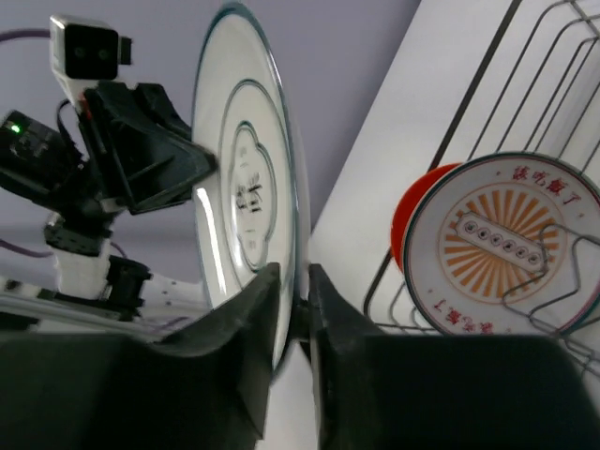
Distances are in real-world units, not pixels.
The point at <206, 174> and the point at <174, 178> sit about 0.029 m from each other.
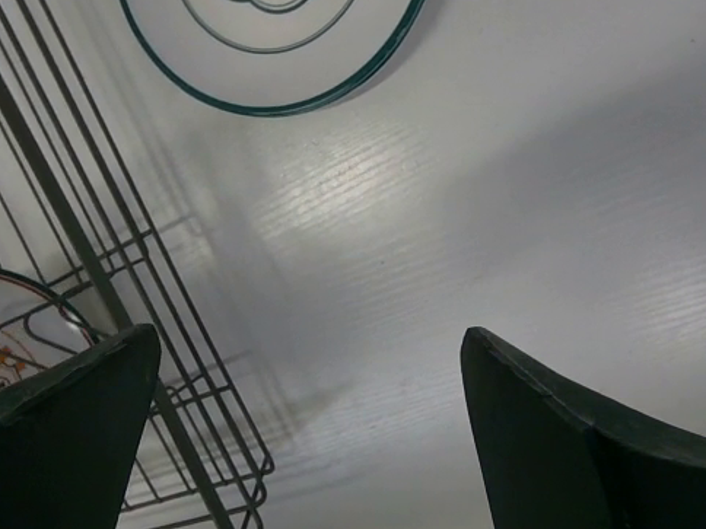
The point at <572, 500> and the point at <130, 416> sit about 0.094 m from each other.
